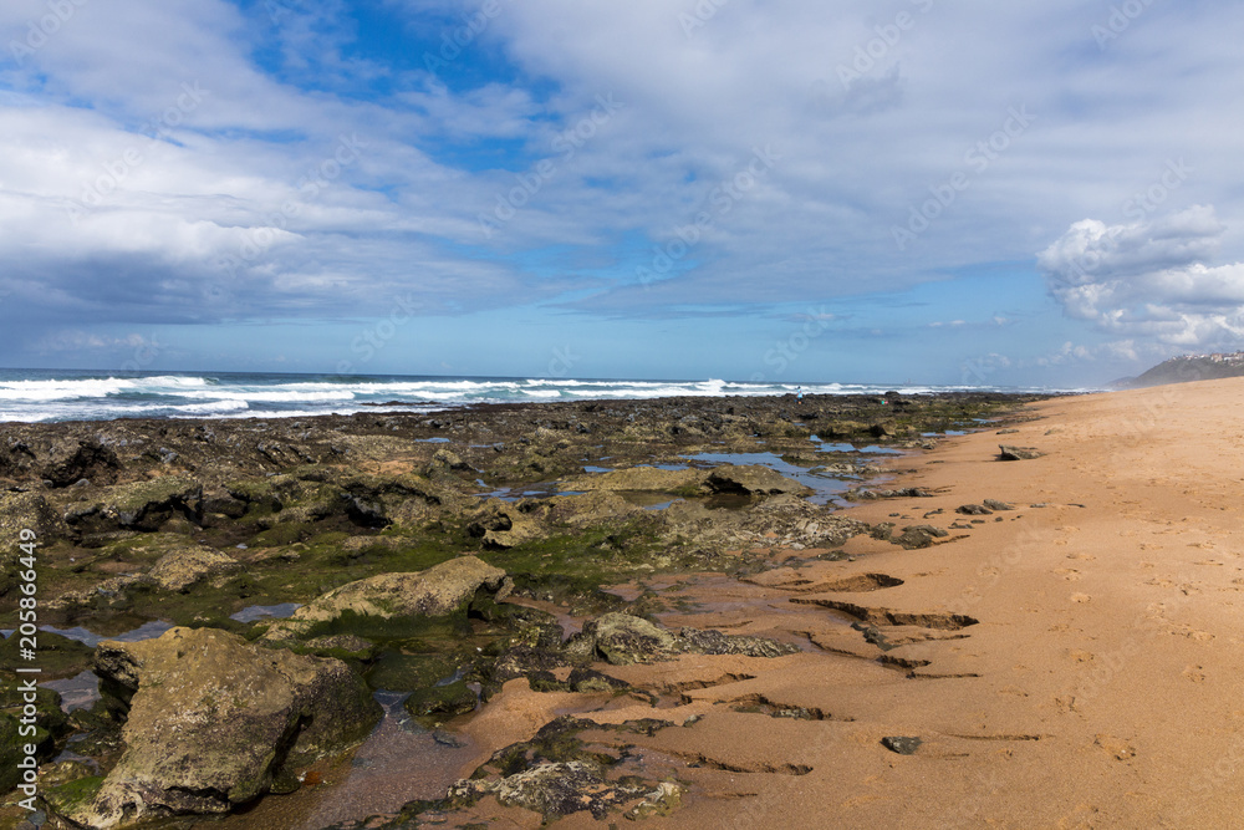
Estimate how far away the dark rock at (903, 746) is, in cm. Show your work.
Edges: (881, 744), (921, 744)
Actual size ~ 26.6 cm
Apparent size = 921 - 881 = 40 px
Focal length ~ 610 px
Distance = focal length * actual size / apparent size = 610 * 26.6 / 40 = 405.6 cm
